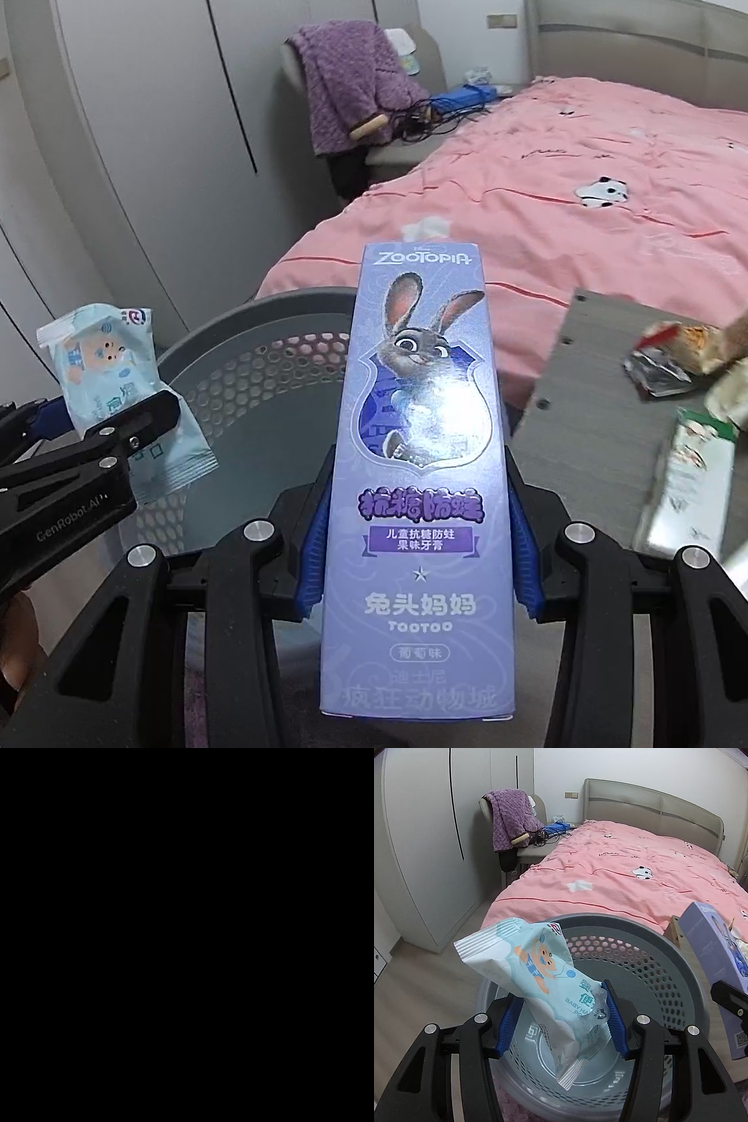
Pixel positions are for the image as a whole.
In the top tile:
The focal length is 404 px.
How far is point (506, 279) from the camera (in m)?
0.447
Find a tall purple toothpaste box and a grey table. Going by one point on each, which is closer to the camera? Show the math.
Tall purple toothpaste box: pixel (420, 474), depth ≈ 9.4 cm
Grey table: pixel (589, 362), depth ≈ 24.7 cm
Compare the depths: 9.4 < 24.7
Closer: tall purple toothpaste box
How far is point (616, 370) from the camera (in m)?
0.238
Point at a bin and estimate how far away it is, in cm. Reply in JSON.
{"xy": [236, 335], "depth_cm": 29.7}
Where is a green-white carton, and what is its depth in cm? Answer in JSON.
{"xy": [694, 480], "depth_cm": 15.1}
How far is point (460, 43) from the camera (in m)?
1.878
